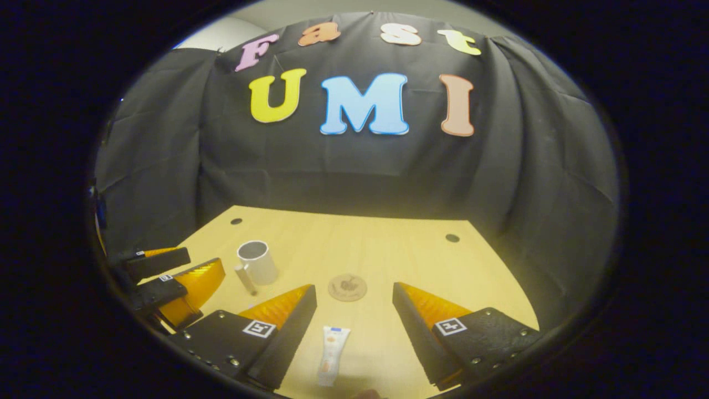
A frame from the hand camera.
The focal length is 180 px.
Operator: Of the round brown coaster @ (347, 288) and the cup @ (257, 262), which has the smaller depth?
A. the round brown coaster B. the cup
Robot: B
Operator: How far into the scene is the point at (384, 123), counting from the camera?
A. 1146mm B. 339mm C. 623mm D. 2108mm
Robot: C
Operator: Determine whether the point at (267, 308) is positioned farther from the camera than the desktop @ (399, 254).
A. Yes B. No
Robot: B
Operator: What distance separates the point at (217, 130) from the camera?
A. 701mm B. 377mm
Robot: A
Operator: the point at (240, 175) further than 370mm from cam
A. Yes B. No
Robot: A
Operator: The point at (320, 178) is how far from the cup @ (257, 262)?
A. 264mm B. 536mm C. 64mm D. 130mm
Robot: B
Operator: Estimate the distance between the camera and the point at (209, 225).
A. 1032mm B. 583mm
Robot: B
